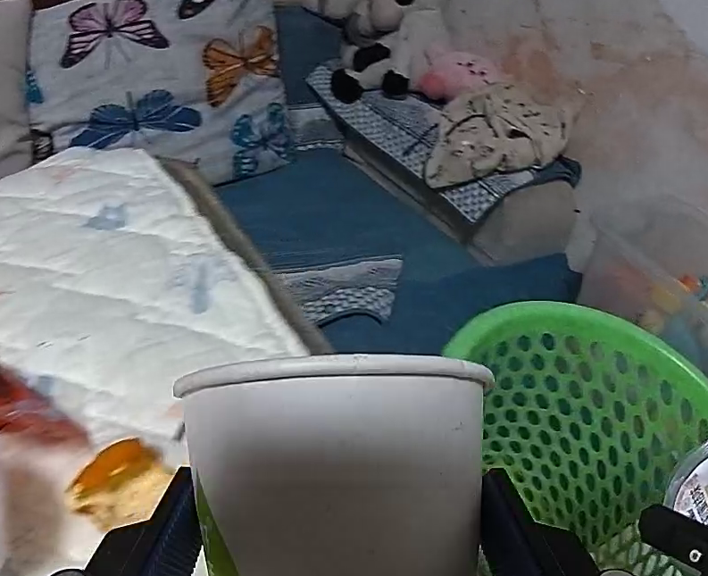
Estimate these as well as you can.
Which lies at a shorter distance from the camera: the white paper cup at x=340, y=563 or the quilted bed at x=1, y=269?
the white paper cup
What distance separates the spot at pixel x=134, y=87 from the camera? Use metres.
0.983 metres
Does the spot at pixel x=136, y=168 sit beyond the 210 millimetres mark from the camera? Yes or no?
yes
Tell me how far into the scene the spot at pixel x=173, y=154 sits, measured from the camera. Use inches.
41.9 inches
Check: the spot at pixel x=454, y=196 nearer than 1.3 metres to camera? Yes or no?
yes
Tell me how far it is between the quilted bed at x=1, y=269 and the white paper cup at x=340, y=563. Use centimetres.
37.4 centimetres
